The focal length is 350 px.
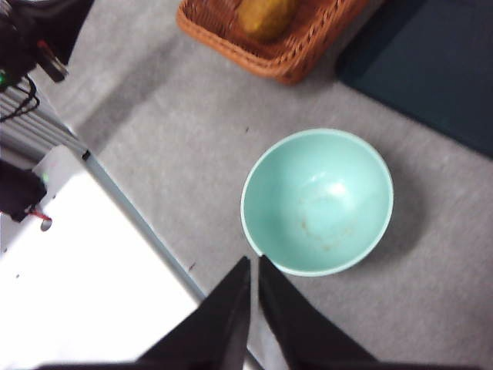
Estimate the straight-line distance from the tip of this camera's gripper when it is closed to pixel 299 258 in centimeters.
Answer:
18.2

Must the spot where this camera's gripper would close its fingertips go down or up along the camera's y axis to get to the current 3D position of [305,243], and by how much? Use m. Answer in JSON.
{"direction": "down", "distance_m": 0.025}

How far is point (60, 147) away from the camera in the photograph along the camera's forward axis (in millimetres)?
500

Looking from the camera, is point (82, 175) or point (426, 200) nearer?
point (426, 200)

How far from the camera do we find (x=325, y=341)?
2.83 inches

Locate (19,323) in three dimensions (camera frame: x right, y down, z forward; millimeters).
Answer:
(-271, 163, 404)

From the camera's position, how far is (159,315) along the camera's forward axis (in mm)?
340

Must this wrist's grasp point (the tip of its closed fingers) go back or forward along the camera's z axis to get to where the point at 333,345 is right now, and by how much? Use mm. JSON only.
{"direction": "back", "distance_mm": 53}

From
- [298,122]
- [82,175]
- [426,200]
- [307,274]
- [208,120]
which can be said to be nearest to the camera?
[307,274]

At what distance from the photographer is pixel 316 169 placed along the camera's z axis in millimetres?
325

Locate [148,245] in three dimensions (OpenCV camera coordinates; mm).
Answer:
(-113, 67, 378)

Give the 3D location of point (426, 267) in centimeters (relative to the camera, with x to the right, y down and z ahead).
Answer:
(13.7, 6.6, 27.4)

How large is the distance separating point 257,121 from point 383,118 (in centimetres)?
13.2

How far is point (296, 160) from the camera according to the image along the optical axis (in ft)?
1.042

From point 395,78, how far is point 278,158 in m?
0.144

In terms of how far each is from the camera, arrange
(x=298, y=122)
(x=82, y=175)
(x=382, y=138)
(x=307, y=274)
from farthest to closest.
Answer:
(x=82, y=175)
(x=298, y=122)
(x=382, y=138)
(x=307, y=274)

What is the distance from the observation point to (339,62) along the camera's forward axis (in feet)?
1.221

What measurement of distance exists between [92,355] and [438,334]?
31.8 cm

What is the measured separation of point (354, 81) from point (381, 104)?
0.038 metres

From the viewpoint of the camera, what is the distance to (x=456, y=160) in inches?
11.63

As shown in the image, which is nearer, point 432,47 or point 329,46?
point 432,47

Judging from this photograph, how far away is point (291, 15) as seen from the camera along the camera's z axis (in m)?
0.392

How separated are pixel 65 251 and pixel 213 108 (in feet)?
0.811

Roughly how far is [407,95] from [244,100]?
0.176 metres

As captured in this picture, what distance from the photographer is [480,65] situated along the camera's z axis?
314mm

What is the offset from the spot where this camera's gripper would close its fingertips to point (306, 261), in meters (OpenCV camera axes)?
(0.045, 0.036, 0.173)

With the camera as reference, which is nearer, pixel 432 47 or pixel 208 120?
pixel 432 47
